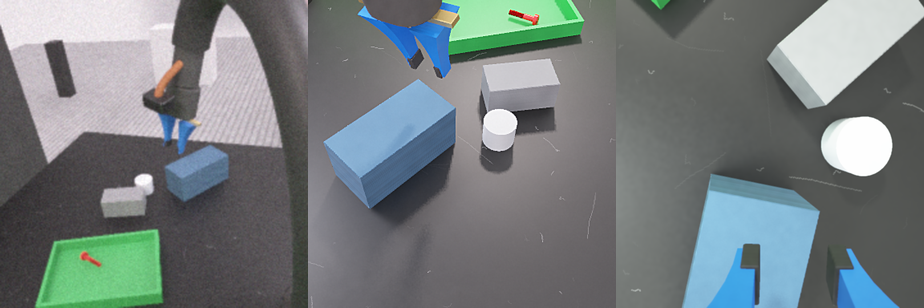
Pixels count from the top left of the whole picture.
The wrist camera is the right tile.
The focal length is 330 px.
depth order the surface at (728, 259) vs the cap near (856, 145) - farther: The cap near (856, 145)
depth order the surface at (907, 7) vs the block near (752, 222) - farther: The surface at (907, 7)
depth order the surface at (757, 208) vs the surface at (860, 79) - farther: The surface at (860, 79)
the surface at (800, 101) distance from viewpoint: 23.1 cm
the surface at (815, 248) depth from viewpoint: 24.2 cm
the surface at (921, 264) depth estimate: 25.7 cm
